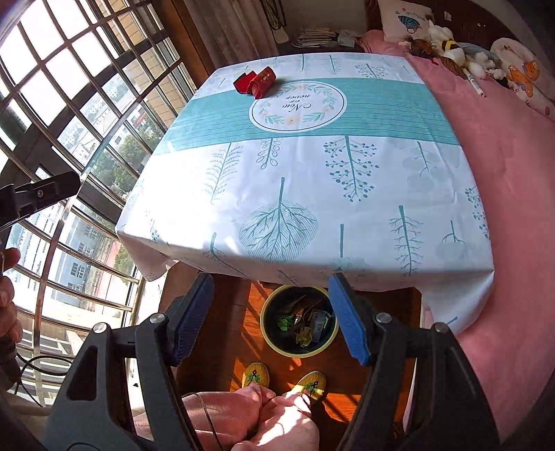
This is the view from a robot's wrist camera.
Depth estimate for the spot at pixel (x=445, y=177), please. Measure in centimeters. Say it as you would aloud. twenty-seven centimetres
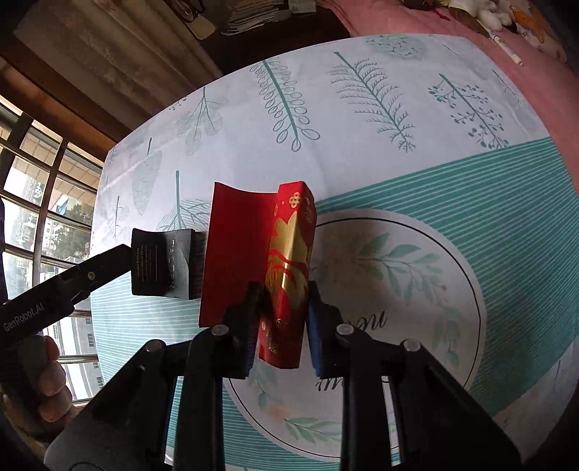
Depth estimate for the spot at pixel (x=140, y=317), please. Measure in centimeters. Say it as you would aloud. nineteen centimetres
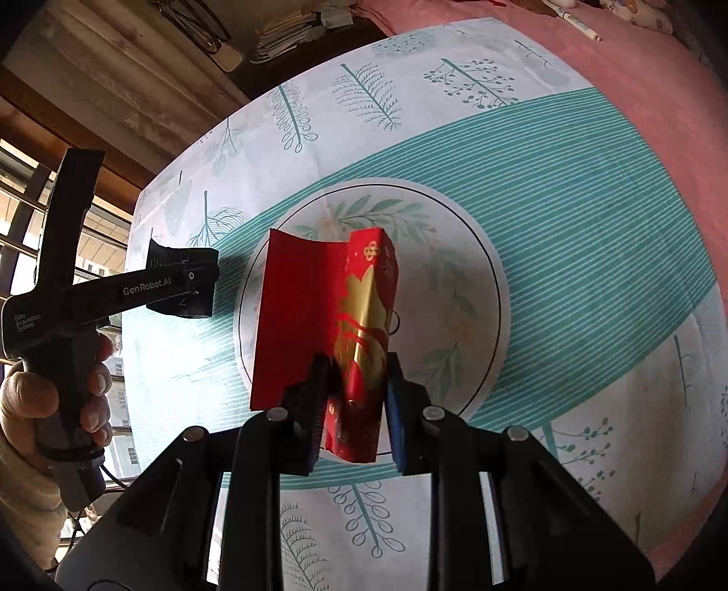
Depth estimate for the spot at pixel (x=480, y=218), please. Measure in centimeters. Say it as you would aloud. eighteen centimetres
